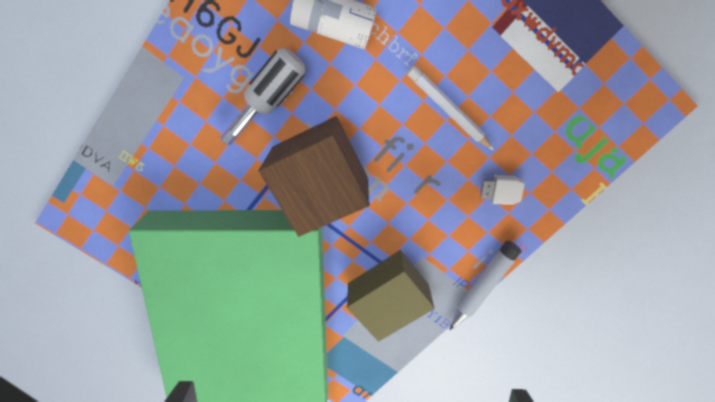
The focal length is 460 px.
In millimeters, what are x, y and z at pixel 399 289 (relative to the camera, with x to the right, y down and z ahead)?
(32, 68, 354)

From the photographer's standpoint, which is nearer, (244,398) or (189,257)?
(189,257)

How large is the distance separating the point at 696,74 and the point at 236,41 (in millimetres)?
322

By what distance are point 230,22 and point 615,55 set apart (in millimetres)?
263

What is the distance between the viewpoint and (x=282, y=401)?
15.68 inches

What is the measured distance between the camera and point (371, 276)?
37.4cm

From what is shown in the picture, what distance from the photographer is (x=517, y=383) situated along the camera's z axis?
1.444 feet

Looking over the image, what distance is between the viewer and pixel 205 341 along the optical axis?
1.221 feet

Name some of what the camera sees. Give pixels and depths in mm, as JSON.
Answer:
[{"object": "cube", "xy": [316, 176], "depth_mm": 296}, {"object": "box", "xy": [235, 304], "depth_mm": 358}, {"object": "pencil", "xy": [447, 105], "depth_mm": 323}, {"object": "block", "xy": [389, 296], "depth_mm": 356}, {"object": "marker", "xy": [486, 281], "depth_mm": 374}, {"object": "screwdriver", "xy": [267, 89], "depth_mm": 304}]

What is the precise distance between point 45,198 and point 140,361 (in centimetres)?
17.1

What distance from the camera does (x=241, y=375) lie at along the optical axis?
38.7cm

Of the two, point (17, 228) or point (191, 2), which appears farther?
point (17, 228)

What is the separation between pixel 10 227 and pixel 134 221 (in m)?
0.10

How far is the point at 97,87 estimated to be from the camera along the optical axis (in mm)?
330

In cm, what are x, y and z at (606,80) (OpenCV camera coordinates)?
(17.4, -8.4, 32.4)

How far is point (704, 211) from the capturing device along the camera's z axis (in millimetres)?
367

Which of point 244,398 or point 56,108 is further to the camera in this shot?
point 244,398

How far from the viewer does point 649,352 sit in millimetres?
424
